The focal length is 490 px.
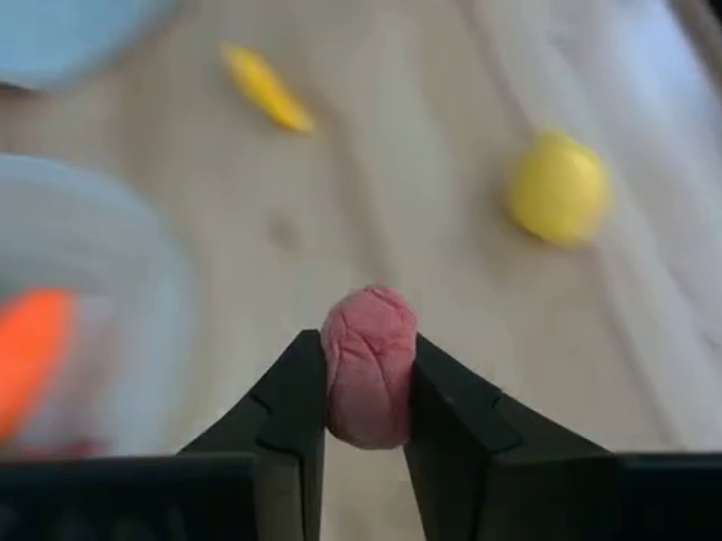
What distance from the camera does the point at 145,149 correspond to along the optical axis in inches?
10.52

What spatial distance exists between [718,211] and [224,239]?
0.259 meters

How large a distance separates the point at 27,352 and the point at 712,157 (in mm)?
357

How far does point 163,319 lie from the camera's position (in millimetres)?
239

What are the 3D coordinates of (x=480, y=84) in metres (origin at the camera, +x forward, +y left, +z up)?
(0.287, -0.068, 0.107)

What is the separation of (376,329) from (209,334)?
163mm

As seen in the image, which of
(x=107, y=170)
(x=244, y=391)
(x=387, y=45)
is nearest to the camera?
(x=244, y=391)

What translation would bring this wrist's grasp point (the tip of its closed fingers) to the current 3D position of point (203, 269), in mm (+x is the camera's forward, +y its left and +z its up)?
(138, 83, 19)

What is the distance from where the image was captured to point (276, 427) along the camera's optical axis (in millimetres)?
64

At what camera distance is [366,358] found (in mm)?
93

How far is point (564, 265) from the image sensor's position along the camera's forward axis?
257 millimetres

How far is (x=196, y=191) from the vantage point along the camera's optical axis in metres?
0.261

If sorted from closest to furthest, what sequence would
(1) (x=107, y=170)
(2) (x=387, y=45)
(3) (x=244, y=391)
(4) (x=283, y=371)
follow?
(4) (x=283, y=371)
(3) (x=244, y=391)
(1) (x=107, y=170)
(2) (x=387, y=45)

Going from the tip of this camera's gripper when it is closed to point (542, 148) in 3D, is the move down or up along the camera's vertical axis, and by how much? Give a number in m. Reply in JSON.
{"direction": "up", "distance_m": 0.076}

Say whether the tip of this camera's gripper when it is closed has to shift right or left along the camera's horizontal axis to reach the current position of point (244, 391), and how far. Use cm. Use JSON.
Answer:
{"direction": "left", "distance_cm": 5.8}

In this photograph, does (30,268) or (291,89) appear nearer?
(30,268)

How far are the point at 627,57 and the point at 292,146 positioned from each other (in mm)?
203

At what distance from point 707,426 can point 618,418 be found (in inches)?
1.58

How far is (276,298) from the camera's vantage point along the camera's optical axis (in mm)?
246

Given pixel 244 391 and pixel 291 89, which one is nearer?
pixel 244 391

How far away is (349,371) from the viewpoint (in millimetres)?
92

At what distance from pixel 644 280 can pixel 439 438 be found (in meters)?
0.225

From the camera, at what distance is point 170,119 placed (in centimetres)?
27.4

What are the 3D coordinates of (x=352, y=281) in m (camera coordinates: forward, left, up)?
(0.250, 0.005, -0.006)

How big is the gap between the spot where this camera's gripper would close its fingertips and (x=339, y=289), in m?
0.140

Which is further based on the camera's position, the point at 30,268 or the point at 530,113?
the point at 530,113

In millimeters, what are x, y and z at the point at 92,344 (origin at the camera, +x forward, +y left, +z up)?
(233, 134, -37)
